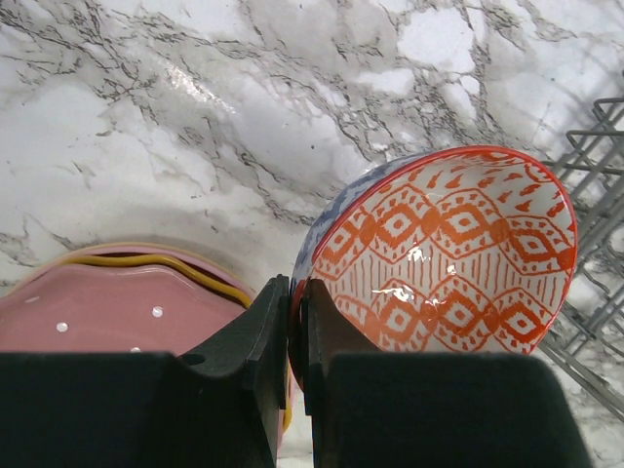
[request] If you measured from the camera, would the point at 301,82 or the patterned bowl at 439,253 be closer? Answer in a sentence.
[reply] Of the two, the point at 301,82 and the patterned bowl at 439,253, the one nearest the camera is the patterned bowl at 439,253.
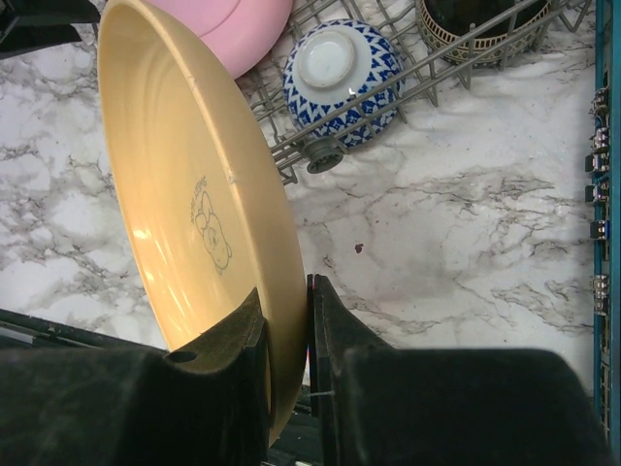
[request] If you measured from the camera, would the pale yellow plate at 166,156 or the point at 581,218 be closer? Answer in a sentence.
[reply] Of the two, the pale yellow plate at 166,156 and the point at 581,218, the one nearest the camera is the pale yellow plate at 166,156.
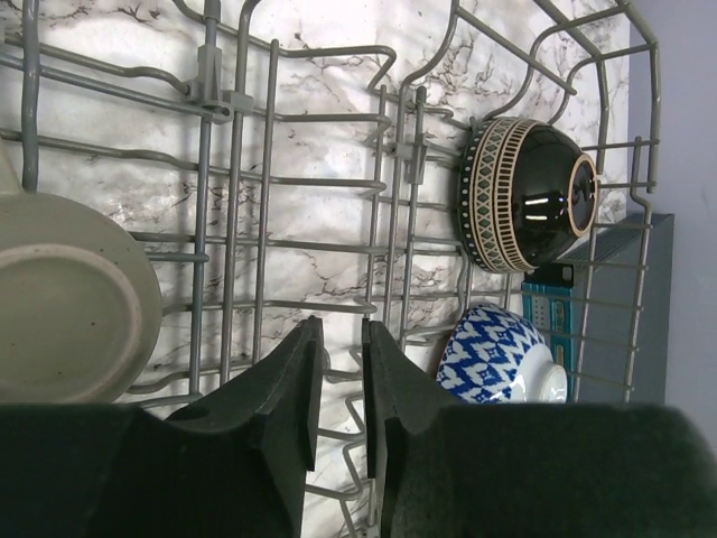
[request] If you measured from the camera, would the grey-beige dish at 67,297 or the blue-white patterned bowl at 499,356 be closer? Answer in a sentence.
[reply] Of the two, the grey-beige dish at 67,297 and the blue-white patterned bowl at 499,356, the one nearest the camera is the grey-beige dish.
